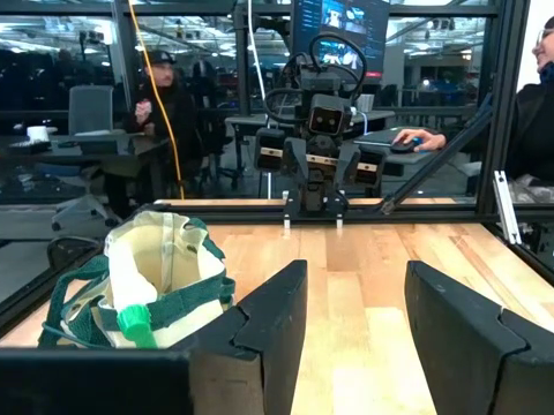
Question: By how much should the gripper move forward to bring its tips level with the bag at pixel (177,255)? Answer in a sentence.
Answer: The fingertips would come level with the bag at pixel (177,255) after a forward move of 10.9 inches.

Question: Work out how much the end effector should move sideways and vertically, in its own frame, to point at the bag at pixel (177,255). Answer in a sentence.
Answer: The in-plane displacement from the gripper axis to the bag at pixel (177,255) amounts to 6.7 inches left and 5.2 inches down.

